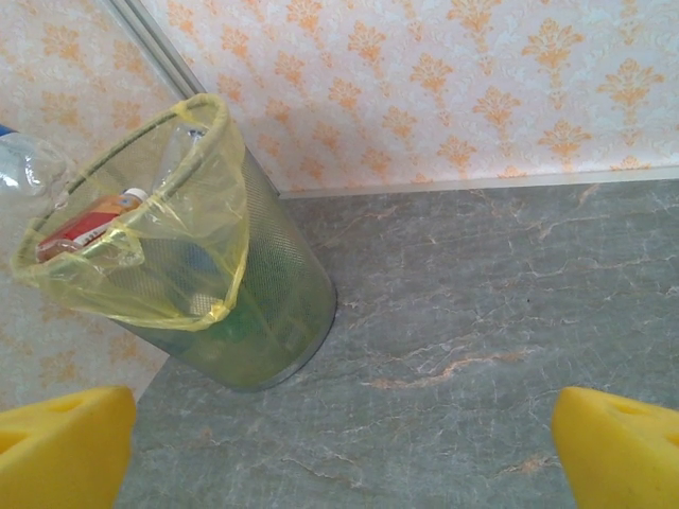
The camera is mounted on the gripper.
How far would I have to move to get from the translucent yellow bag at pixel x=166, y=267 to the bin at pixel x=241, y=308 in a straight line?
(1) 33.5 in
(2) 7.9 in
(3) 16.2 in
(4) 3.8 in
4
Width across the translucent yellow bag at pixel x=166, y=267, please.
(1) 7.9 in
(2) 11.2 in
1
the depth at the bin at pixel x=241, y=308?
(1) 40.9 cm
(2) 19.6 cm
1
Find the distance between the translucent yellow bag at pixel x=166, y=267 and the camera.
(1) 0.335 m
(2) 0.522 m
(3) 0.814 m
1
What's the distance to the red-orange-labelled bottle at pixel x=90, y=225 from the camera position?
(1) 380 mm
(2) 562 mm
1
